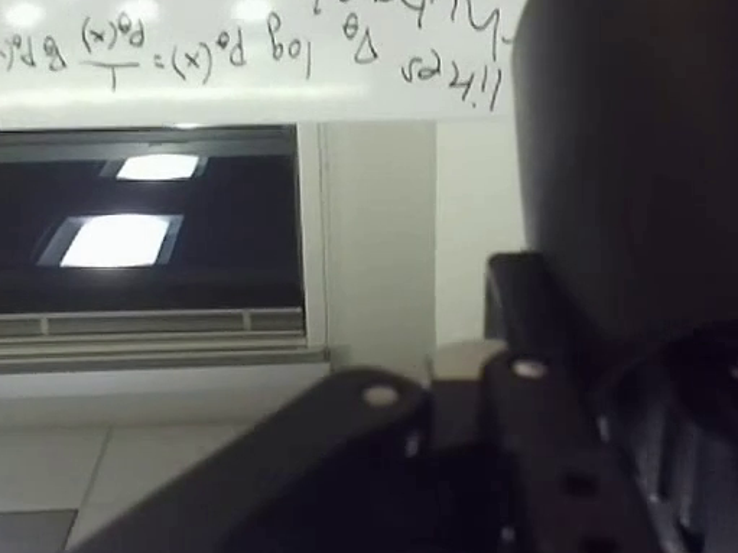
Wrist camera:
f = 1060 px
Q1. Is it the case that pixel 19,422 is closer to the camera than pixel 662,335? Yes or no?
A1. no

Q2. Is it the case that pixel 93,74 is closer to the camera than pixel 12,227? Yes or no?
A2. yes

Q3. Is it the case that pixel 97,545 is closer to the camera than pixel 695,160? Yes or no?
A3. yes

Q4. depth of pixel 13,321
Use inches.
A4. The depth is 124.4in.

